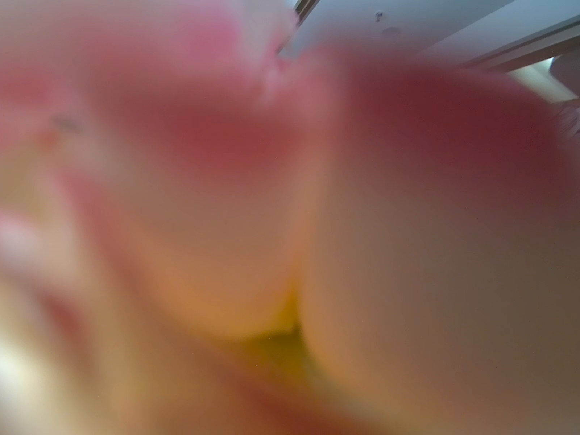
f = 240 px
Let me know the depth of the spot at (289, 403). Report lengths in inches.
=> 2.6in
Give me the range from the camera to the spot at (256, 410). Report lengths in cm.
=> 6.0cm
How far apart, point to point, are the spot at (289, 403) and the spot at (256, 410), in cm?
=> 1.0cm
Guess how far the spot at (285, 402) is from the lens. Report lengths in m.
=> 0.066m
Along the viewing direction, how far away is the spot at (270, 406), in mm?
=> 62mm
